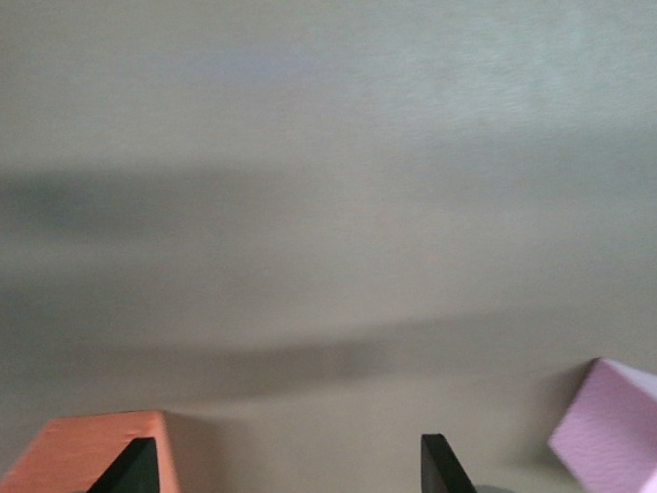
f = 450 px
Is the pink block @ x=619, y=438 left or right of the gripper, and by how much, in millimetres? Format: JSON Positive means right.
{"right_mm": 157}
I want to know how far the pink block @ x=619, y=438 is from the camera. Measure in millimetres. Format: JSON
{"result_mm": 216}
